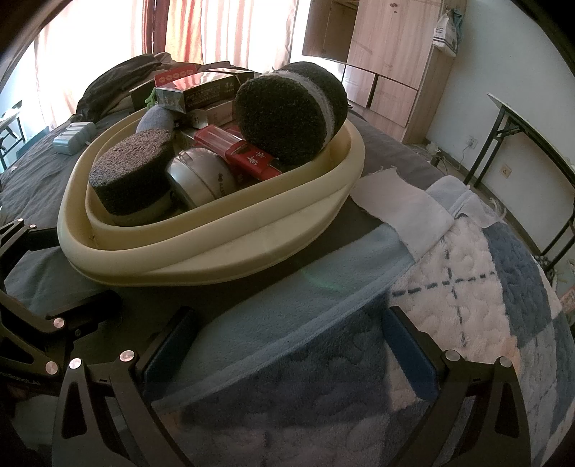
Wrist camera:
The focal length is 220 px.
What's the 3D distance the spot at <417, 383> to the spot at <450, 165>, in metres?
Just about 1.972 metres.
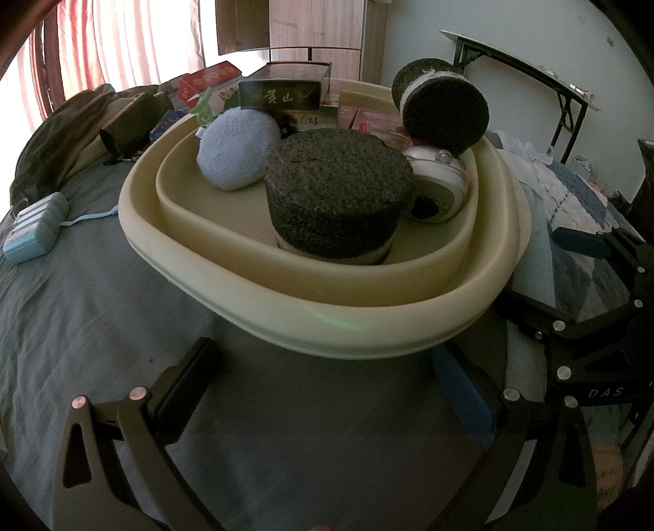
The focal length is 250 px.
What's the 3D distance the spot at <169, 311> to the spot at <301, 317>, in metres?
Just about 0.100 metres.
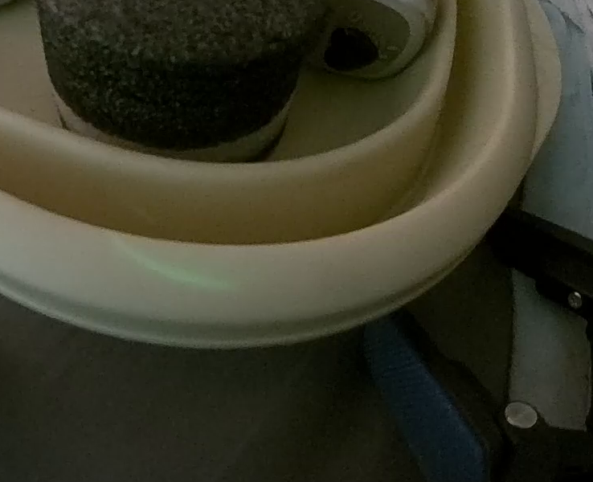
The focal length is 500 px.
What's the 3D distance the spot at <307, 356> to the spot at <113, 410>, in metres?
Just about 0.047 metres.
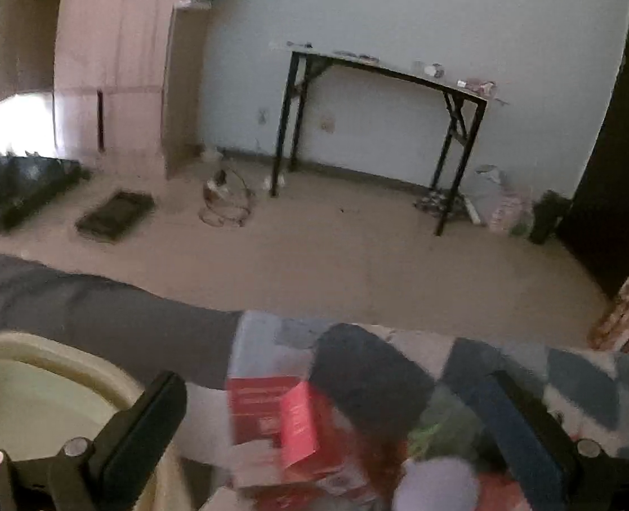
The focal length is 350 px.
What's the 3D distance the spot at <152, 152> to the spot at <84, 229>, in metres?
Just about 0.579 metres.
